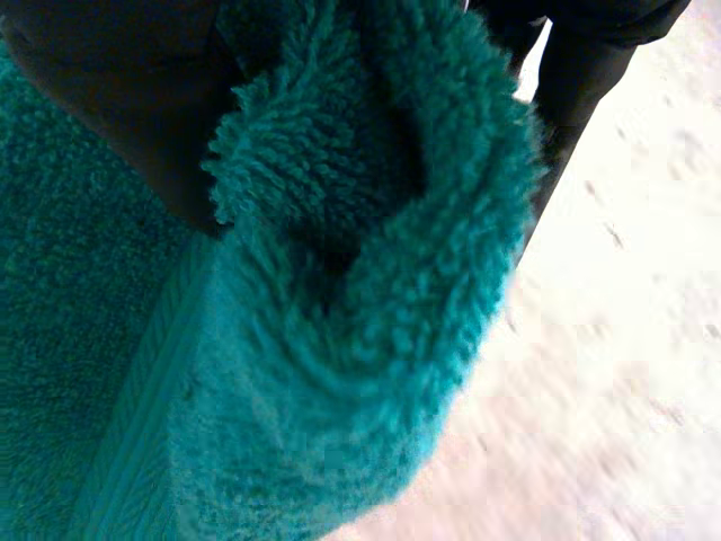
In terms of distance to the camera, between the point at [658, 227] and the point at [526, 363] the larger belongs to the point at [658, 227].
The estimated depth of the point at [613, 330] from the camera is 55.6 centimetres.
Between the point at [486, 356] and the point at [622, 246], the lens is nearest to the point at [486, 356].
In the real scene, the point at [658, 227] and the point at [526, 363] are separated by 31.1 centimetres, point to point.
The depth of the point at [578, 269] is 57.5 centimetres.
The distance from the camera to the point at [677, 397] is 54.4 centimetres.
